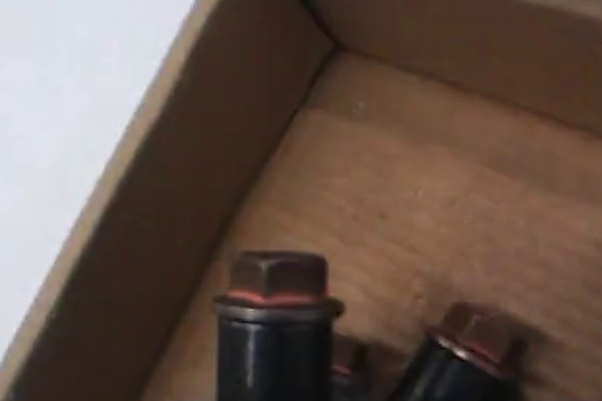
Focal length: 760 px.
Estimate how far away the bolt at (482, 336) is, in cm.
14.1
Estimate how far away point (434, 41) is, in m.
0.158
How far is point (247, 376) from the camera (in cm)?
10.8
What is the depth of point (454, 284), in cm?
15.8
